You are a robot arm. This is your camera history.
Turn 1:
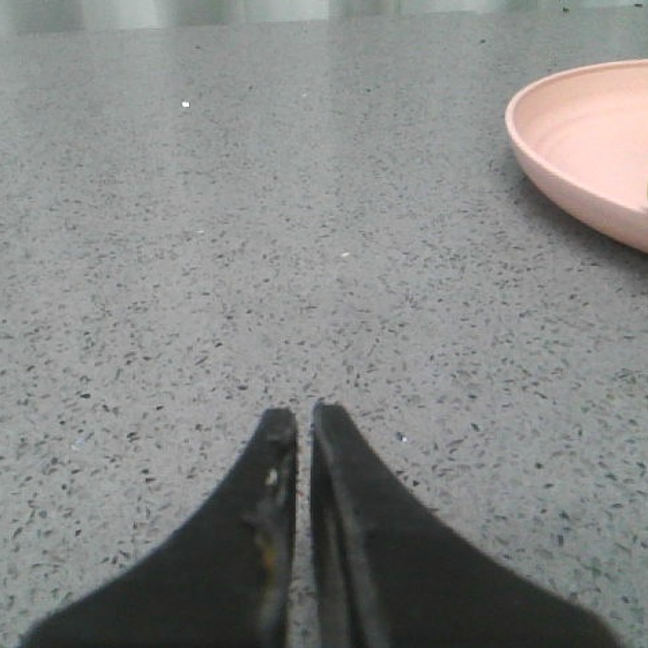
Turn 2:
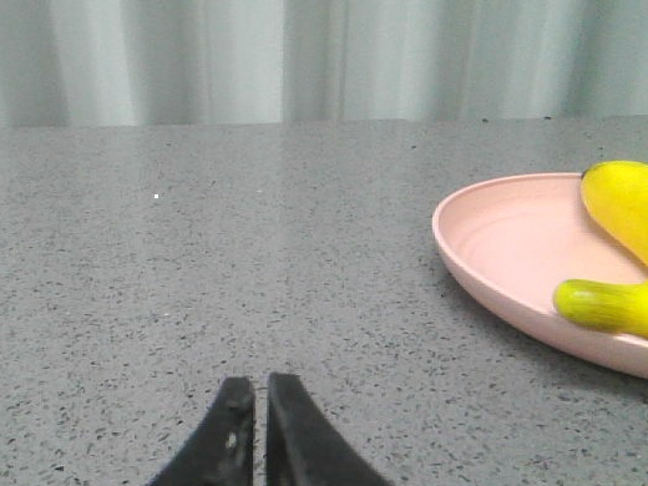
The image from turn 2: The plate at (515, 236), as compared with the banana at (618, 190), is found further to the left in the image.
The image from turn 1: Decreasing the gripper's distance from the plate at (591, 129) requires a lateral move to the right.
